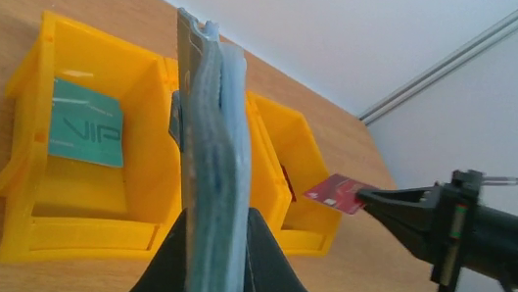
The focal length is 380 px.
When adding a border on one side to centre the yellow bin @ x=70, y=209, which side is left without a border, right or left?
Answer:
Right.
If the gripper must move toward the red card @ x=336, y=192, should it shift right or left in this view?
Answer:
Right.
